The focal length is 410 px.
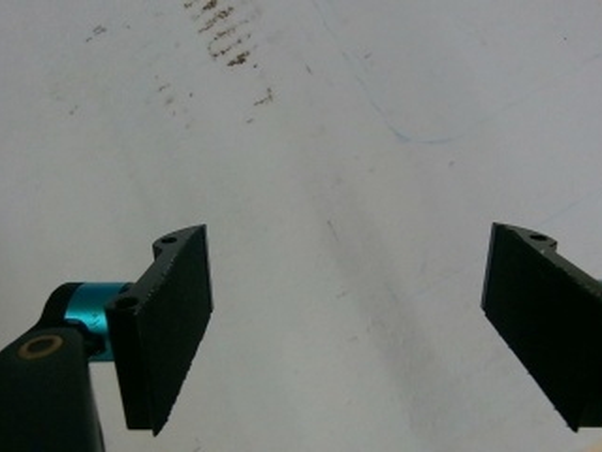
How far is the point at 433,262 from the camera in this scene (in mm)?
249

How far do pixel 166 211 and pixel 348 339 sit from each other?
0.465 ft

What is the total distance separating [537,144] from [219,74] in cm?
20.8

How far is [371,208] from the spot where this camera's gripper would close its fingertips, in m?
0.148

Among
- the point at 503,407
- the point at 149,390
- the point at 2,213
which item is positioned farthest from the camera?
the point at 2,213

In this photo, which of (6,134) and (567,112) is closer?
(567,112)

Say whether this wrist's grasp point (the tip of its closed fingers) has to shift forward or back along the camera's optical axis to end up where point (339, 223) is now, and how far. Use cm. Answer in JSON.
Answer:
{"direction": "forward", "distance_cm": 14.4}

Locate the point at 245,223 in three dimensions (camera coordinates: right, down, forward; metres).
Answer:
(-0.035, -0.002, 0.261)

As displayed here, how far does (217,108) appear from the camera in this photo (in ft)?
0.887

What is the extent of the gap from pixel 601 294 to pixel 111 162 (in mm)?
276

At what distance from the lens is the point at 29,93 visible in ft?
0.930

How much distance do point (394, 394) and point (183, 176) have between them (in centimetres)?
19.0

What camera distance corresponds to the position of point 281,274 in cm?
25.6

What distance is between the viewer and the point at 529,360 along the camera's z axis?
86 mm

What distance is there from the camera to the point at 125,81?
278 mm

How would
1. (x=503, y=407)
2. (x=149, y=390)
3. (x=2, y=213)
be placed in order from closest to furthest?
(x=149, y=390), (x=503, y=407), (x=2, y=213)

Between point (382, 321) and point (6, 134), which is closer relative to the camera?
point (382, 321)

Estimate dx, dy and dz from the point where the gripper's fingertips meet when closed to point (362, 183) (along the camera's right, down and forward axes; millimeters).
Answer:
(29, -33, 145)

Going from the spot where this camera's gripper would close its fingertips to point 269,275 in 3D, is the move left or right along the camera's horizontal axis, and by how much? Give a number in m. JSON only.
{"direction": "left", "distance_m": 0.029}

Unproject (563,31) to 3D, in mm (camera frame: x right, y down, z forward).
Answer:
(167, -124, 256)

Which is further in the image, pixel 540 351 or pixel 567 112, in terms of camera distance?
pixel 567 112

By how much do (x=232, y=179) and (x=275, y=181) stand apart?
0.028 meters

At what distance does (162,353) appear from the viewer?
0.246 ft

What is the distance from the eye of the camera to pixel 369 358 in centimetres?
24.7

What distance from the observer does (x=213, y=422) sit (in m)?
0.252

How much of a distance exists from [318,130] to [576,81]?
0.164 metres

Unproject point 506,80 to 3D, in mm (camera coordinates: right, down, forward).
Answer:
(130, -92, 256)
